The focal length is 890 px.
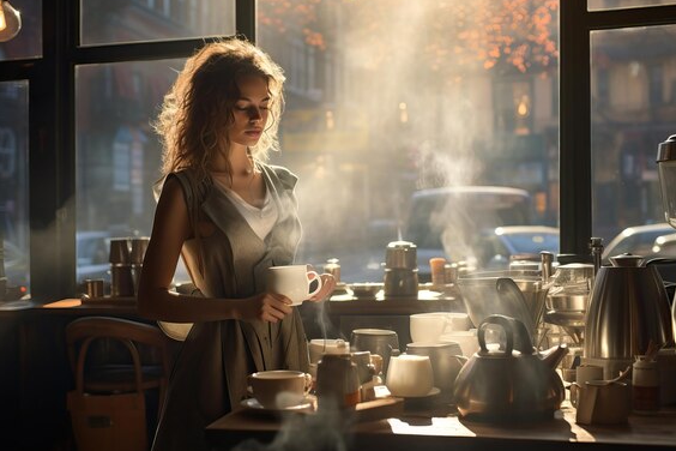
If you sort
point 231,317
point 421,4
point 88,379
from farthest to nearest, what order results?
point 421,4, point 88,379, point 231,317

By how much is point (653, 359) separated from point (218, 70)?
4.61 feet

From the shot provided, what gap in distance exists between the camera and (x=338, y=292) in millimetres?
4343

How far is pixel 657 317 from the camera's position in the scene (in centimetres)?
209

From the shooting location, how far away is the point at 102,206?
495 cm

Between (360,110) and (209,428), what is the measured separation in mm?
3518

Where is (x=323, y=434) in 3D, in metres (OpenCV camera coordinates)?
(-0.03, 0.41, 1.76)

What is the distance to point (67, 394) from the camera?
4.17 metres

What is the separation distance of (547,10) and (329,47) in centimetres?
132

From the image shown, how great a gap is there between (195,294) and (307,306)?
145cm

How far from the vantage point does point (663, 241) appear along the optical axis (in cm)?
460

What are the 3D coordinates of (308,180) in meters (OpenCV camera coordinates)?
(-0.16, -0.25, 4.89)

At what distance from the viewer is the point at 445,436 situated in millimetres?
1695

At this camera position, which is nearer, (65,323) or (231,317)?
(231,317)

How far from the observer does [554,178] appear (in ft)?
14.4

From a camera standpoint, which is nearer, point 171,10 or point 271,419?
point 271,419

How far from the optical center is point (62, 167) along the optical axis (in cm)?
493

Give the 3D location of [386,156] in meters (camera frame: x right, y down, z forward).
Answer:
(0.28, -0.39, 5.03)

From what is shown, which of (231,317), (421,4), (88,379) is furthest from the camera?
(421,4)

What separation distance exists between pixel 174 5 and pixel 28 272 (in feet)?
5.58

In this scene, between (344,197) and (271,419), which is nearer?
(271,419)

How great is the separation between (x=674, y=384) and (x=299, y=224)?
1114 mm

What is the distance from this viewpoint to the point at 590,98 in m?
4.25
